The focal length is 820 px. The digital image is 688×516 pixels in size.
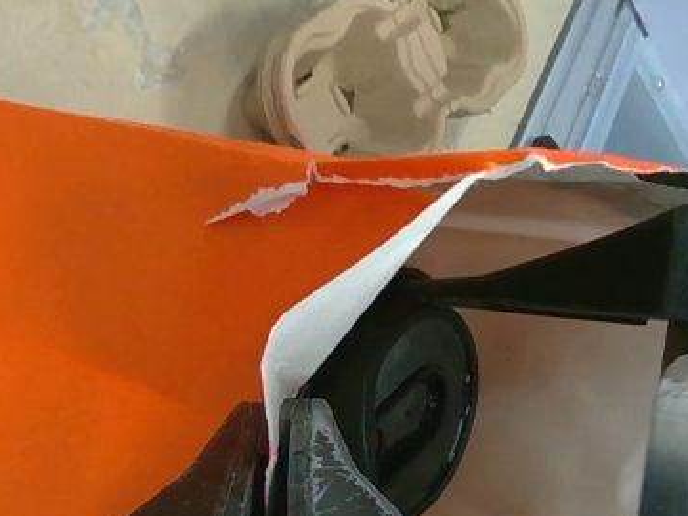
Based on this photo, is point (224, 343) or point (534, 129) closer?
point (224, 343)

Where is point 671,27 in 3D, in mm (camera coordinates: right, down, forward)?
(297, -209, 752)

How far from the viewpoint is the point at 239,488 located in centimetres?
9.9

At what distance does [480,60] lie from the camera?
20.58 inches

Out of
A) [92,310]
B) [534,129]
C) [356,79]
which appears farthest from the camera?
[534,129]

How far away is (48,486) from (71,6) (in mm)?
265

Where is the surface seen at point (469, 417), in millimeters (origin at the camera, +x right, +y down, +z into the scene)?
(41, 53, 273)

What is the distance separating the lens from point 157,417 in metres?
0.166

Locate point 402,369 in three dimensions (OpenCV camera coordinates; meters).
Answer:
(0.017, 0.033, 0.244)

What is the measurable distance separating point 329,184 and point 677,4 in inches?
26.75

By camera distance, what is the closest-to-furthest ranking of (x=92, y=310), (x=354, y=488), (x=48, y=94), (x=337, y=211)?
(x=354, y=488)
(x=337, y=211)
(x=92, y=310)
(x=48, y=94)

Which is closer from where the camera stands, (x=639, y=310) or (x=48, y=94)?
(x=639, y=310)

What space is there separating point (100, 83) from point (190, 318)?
0.254 m

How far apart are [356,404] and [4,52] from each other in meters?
0.237

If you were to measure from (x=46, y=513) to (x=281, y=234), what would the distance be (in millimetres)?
84

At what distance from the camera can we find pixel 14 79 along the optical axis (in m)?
0.356

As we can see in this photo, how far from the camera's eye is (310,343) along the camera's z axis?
0.450 feet

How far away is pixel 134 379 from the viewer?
0.171 m

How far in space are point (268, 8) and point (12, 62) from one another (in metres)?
0.154

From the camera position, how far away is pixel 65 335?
185 millimetres

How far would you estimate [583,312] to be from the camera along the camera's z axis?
0.625 ft

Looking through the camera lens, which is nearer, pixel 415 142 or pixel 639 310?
pixel 639 310

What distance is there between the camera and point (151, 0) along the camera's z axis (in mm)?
407
